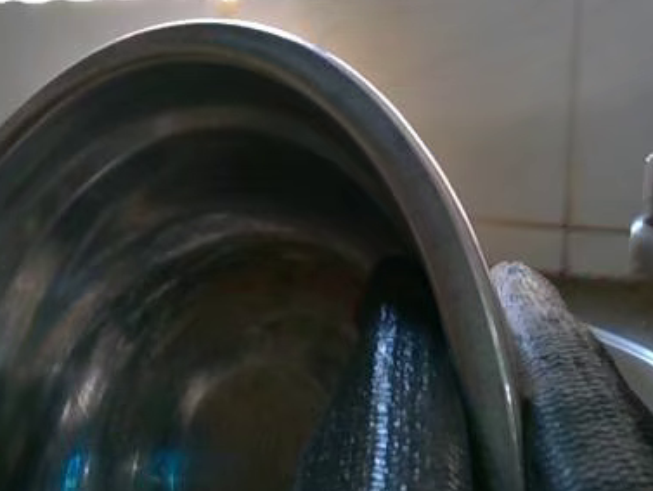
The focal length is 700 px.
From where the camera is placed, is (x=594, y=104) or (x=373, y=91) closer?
(x=373, y=91)

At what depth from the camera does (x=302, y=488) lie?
6.2cm

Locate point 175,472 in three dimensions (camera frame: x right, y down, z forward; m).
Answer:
(-0.032, 0.048, 0.155)

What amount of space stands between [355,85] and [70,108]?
6.7cm

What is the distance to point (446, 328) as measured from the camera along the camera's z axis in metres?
0.07

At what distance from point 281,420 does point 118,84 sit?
0.07 metres

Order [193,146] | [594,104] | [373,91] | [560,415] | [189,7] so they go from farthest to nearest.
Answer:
[189,7] → [594,104] → [193,146] → [373,91] → [560,415]

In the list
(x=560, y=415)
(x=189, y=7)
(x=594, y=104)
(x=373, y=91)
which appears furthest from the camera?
(x=189, y=7)

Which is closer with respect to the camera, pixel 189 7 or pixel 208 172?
pixel 208 172

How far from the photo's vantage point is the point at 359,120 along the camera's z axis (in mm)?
81

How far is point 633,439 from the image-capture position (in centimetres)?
5.9

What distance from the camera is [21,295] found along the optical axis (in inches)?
6.13

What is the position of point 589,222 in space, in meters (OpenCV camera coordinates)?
(0.172, -0.015, 0.446)

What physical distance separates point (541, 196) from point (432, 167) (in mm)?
401

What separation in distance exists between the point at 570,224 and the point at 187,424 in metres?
0.36

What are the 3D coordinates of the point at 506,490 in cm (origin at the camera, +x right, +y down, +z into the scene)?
(1.6, 2.2, 6.2)

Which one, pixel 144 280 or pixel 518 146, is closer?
pixel 144 280

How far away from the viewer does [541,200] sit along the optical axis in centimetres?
45.6

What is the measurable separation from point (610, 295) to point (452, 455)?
409 mm

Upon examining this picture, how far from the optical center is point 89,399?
161 mm

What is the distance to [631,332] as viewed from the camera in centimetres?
38.6

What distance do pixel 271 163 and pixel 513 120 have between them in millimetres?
349

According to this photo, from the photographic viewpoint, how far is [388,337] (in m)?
0.07
